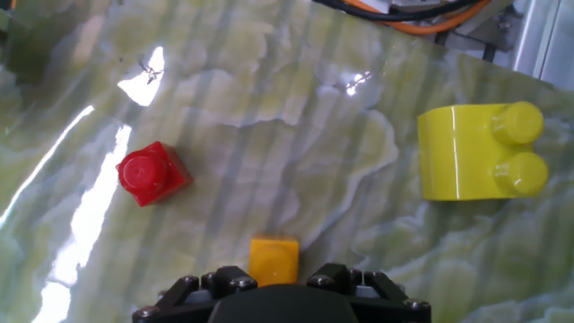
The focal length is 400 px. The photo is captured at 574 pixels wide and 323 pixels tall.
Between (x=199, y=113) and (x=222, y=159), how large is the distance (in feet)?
0.124

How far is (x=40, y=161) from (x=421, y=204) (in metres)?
0.277

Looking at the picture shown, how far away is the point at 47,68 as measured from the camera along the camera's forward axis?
29.2 cm

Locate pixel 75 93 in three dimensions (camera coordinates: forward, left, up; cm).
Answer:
(29.3, 15.4, 4.6)

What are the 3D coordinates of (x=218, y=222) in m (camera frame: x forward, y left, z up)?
(0.293, 0.052, -0.047)

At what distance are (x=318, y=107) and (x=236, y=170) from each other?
0.078m

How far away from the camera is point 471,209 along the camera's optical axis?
303mm

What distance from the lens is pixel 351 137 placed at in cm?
30.3

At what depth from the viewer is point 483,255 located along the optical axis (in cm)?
30.1

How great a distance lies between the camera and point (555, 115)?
312mm

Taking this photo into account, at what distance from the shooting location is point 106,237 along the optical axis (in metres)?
0.288

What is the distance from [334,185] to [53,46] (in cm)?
22.7

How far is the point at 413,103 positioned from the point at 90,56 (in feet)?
0.792

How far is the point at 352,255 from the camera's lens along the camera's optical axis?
0.296m

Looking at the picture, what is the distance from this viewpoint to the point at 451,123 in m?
0.273

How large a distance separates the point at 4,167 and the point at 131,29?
13.3 cm

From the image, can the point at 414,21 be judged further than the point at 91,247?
Yes

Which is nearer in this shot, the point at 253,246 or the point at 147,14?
the point at 253,246

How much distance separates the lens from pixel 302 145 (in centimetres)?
30.0

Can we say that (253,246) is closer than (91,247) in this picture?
Yes

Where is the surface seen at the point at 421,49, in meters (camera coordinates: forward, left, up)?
(0.311, -0.101, 0.082)
